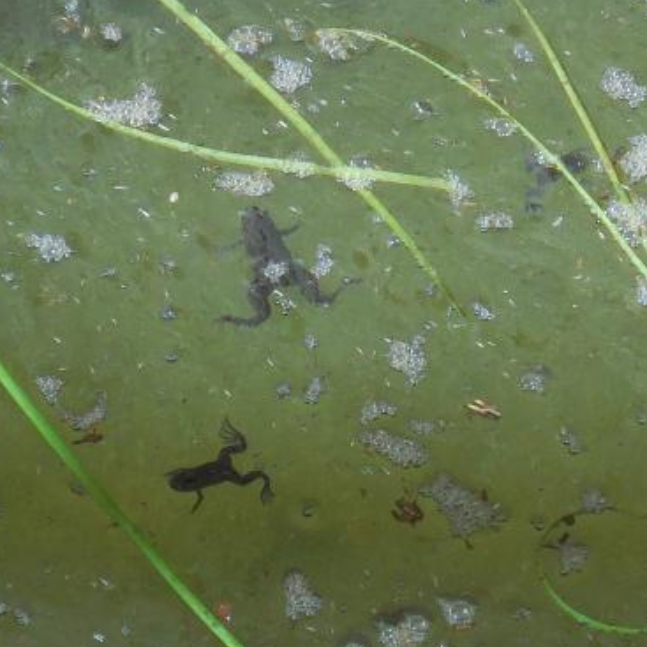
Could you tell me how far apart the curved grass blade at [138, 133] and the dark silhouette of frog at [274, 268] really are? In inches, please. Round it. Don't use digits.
three inches
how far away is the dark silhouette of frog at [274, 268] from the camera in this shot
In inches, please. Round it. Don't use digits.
twenty-six inches
